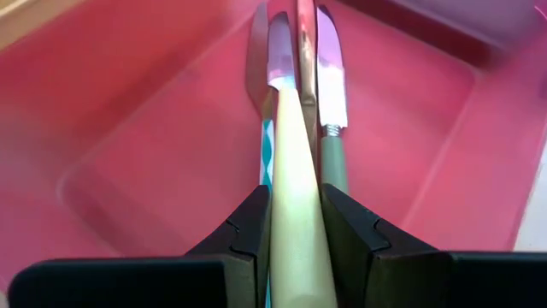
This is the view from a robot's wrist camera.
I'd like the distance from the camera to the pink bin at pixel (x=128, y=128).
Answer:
I'd estimate 6.6 in.
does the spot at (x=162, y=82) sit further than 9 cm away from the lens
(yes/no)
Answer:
Yes.
